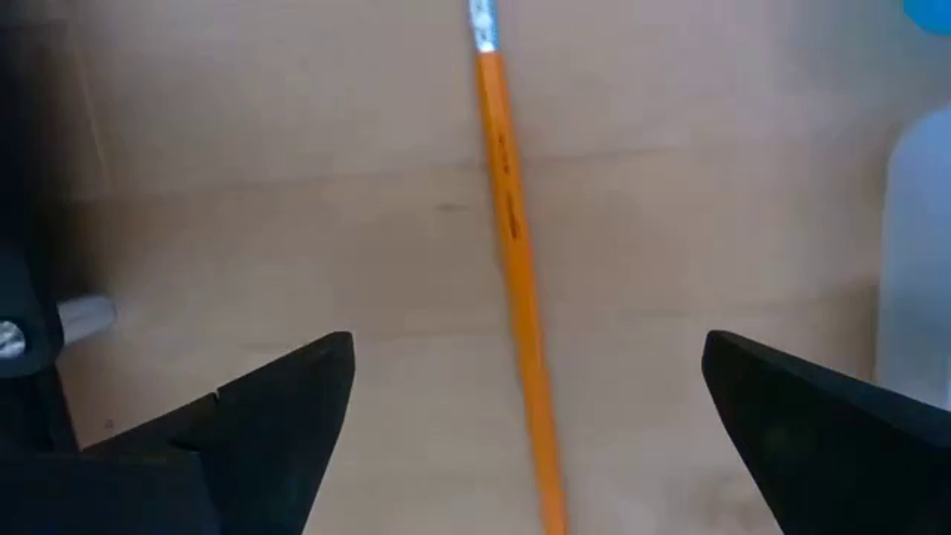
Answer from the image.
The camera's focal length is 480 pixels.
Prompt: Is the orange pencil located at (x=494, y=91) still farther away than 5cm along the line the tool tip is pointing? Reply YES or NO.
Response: NO

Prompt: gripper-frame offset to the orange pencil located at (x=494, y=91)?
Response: left: 0.7cm / up: 5.7cm / forward: 3.4cm

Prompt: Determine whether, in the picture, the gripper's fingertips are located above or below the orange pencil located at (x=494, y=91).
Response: below

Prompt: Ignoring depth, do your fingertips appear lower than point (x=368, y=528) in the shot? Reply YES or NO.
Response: NO

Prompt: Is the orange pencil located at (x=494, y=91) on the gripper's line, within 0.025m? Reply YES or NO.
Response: NO

